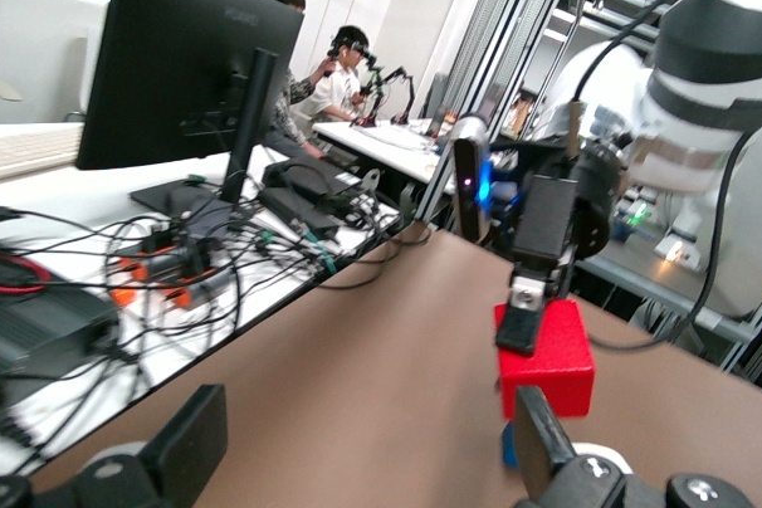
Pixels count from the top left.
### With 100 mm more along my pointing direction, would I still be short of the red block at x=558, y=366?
Yes

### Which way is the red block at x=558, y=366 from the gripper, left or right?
Right

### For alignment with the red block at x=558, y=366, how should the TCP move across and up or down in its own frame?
Right by 112 mm / down by 52 mm

